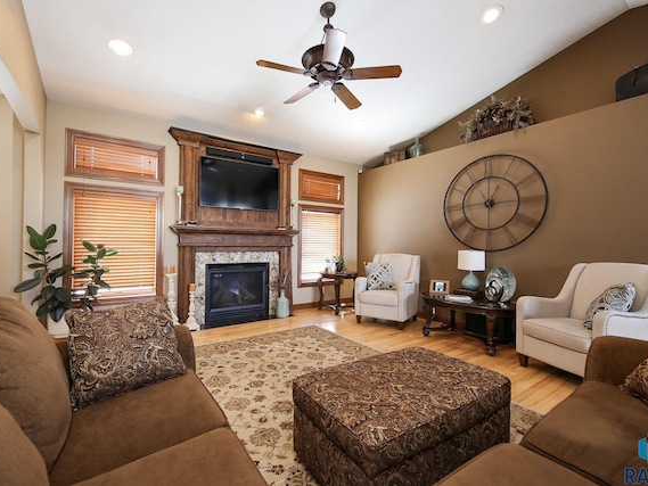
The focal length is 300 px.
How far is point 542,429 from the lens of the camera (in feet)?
3.96

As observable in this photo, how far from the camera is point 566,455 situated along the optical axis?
1085 mm

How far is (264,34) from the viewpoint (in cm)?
284

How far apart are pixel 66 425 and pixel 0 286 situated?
3337 millimetres

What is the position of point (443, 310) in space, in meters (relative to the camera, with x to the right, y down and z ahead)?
(1.78, 1.01, 4.55)

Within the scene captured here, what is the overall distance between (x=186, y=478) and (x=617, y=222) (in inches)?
160

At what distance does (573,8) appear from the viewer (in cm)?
318

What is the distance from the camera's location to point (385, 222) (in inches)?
214

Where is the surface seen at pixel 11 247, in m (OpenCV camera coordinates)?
(-3.22, 0.05, 2.92)

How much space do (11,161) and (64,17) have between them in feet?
5.52

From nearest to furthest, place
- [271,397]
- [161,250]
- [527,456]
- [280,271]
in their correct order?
[527,456] → [271,397] → [161,250] → [280,271]

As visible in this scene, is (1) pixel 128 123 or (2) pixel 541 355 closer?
(2) pixel 541 355

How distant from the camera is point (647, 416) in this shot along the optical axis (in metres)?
1.28

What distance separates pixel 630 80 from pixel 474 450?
3.82 m

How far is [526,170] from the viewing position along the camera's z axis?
12.2 feet

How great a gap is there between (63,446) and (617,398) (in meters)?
2.30

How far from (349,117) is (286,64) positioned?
133cm

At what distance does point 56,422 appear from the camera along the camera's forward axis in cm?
99

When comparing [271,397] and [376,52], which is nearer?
[271,397]

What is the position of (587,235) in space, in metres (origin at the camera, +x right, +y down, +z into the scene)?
(2.75, -0.08, 3.25)

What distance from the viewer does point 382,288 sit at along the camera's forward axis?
14.9 ft

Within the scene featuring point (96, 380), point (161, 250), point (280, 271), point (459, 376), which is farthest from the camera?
point (280, 271)

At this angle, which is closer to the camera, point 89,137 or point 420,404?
point 420,404
